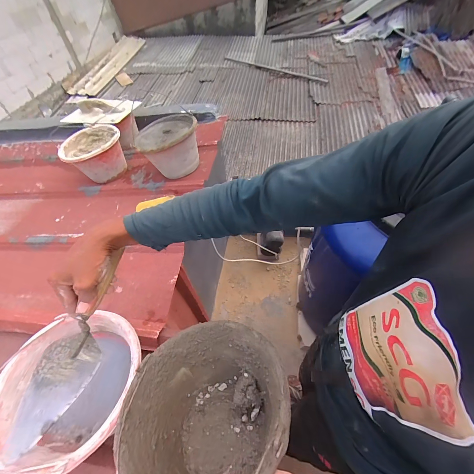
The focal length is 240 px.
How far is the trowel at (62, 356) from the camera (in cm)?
37.8
